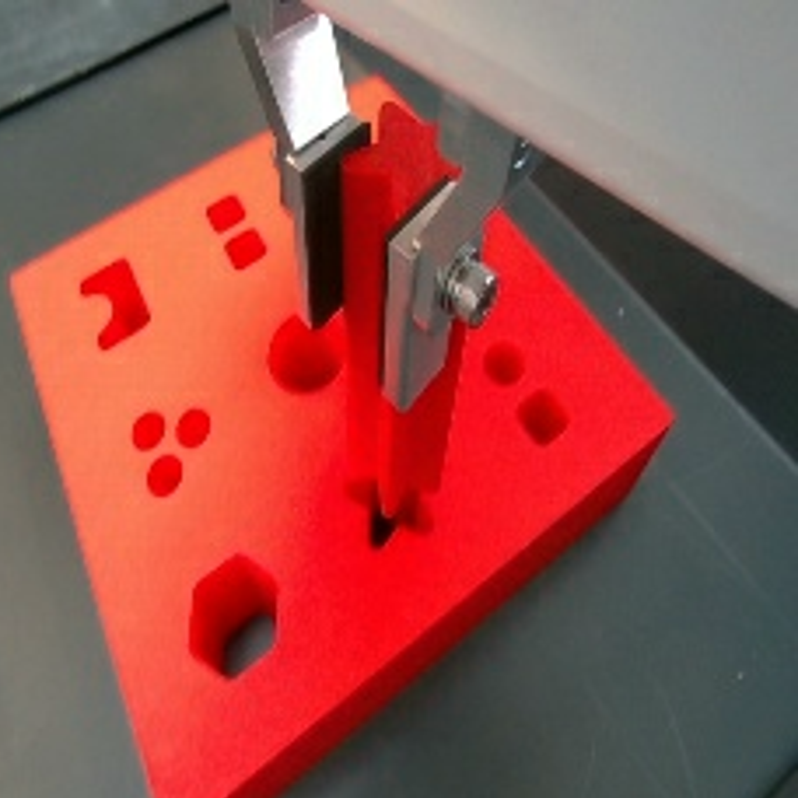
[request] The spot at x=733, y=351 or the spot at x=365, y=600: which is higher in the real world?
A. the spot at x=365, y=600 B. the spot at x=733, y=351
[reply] A
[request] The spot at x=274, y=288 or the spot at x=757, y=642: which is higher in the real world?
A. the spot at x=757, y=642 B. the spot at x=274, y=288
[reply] B
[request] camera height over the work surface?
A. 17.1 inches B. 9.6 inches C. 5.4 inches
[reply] B
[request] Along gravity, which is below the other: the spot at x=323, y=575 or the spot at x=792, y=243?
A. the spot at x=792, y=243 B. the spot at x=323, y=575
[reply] B
